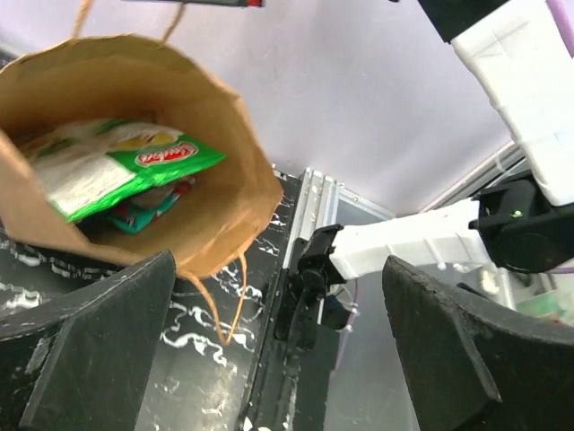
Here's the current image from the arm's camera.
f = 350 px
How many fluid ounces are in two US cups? 16 fluid ounces
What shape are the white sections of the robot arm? They are long and blocky, roughly like rectangular bars.
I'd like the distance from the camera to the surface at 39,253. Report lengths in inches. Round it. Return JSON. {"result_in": 19}
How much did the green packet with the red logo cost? Can't tell from the photo.
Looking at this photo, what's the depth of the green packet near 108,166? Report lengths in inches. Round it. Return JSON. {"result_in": 15}
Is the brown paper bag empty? No, it isn't.
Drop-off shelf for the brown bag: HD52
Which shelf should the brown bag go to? The brown bag should go to shelf HD52.
